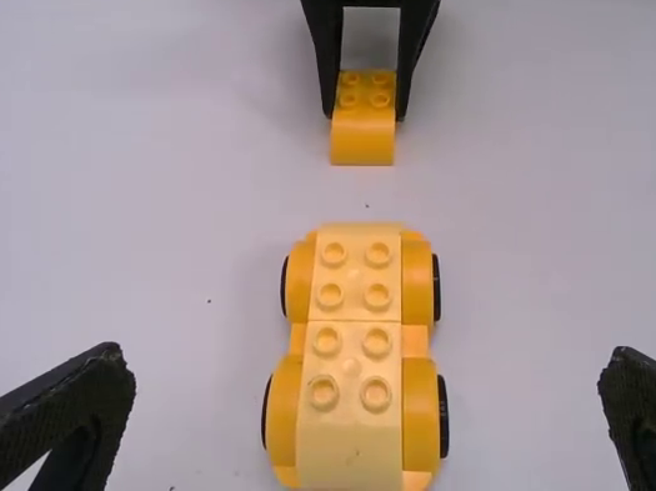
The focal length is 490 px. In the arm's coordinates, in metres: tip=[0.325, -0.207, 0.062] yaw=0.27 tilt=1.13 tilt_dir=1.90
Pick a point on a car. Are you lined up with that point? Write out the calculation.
Car: pixel (354, 355)
Spot straight below the gripper: (392, 440)
Offset right in the picture ≈ -0.010 m
Offset up in the picture ≈ 0.025 m
Picture right, in the arm's axes = (cos(yaw), sin(yaw)) = (cos(0.27), sin(0.27)) = (0.964, 0.267)
Picture up, in the arm's axes = (-sin(yaw), cos(yaw)) = (-0.267, 0.964)
Move = offset right × picture right + offset up × picture up = -0.010 × (0.964, 0.267) + 0.025 × (-0.267, 0.964) = (-0.016, 0.021) m
Target = tip + move = (0.325, -0.207) + (-0.016, 0.021) = (0.309, -0.186) m
Distance to move = √((-0.016)² + 0.021²) = 0.026 m
Lined up (within 0.02 m)? 0.026 ≥ 0.02, so no
